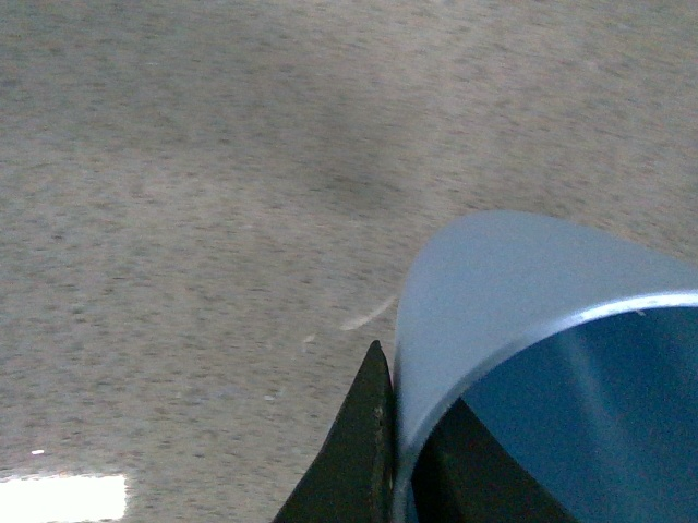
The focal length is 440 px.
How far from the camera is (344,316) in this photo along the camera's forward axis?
24.0cm

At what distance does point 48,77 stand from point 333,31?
0.149m

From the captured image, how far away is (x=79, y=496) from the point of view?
218mm

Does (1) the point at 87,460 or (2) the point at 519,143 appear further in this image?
(2) the point at 519,143

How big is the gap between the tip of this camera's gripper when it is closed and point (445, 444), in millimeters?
36

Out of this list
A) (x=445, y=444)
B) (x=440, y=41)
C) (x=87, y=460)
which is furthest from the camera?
(x=440, y=41)

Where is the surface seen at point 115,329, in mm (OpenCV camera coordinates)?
(-120, 32, 222)

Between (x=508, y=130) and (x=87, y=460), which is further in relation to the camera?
(x=508, y=130)

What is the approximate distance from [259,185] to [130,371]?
117 mm

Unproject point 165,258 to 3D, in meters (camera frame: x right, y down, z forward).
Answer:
(-0.095, -0.005, 0.226)

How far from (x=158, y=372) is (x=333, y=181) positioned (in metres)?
0.137

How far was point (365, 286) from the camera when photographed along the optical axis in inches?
9.53

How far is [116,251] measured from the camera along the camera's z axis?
22.2cm

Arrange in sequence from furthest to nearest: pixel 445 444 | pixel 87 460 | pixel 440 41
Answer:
pixel 440 41, pixel 87 460, pixel 445 444

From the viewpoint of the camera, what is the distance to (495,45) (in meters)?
0.252

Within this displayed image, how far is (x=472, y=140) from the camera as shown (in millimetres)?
251

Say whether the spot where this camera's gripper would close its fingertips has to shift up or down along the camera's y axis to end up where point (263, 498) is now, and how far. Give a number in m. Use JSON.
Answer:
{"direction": "down", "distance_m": 0.103}

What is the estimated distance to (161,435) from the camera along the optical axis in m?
0.225

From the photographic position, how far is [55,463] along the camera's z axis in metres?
0.217

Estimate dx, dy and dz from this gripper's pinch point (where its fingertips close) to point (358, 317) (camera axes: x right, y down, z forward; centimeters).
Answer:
(-0.4, 0.6, 14.0)

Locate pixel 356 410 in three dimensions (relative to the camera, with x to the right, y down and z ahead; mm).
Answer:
(1, 24, 74)

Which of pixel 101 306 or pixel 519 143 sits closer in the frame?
pixel 101 306

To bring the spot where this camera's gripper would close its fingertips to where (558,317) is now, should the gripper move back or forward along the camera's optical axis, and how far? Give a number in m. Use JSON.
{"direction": "back", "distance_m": 0.038}

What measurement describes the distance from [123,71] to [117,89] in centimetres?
1.0

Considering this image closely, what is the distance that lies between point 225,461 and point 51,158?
180 mm

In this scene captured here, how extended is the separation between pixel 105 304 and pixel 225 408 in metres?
0.082

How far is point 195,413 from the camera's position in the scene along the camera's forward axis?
227 millimetres
